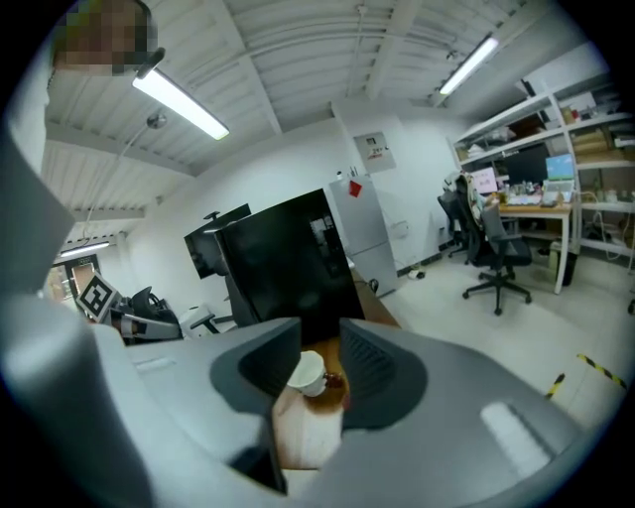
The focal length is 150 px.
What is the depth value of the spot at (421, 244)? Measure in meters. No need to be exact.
In camera coordinates, the spot at (421, 244) has a depth of 2.0 m.
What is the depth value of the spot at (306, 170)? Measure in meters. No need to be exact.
In camera coordinates, the spot at (306, 170) has a depth of 2.0 m.
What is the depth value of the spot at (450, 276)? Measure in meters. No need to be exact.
In camera coordinates, the spot at (450, 276) has a depth of 1.5 m.
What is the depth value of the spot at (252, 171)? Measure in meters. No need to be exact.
In camera coordinates, the spot at (252, 171) has a depth of 2.0 m.
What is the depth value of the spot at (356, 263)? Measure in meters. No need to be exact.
In camera coordinates, the spot at (356, 263) has a depth of 1.7 m.
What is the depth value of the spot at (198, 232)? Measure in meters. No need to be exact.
In camera coordinates, the spot at (198, 232) has a depth of 1.9 m.
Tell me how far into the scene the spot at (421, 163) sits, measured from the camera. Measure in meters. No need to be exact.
The z-distance from the camera to the spot at (421, 163) is 1.9 m.
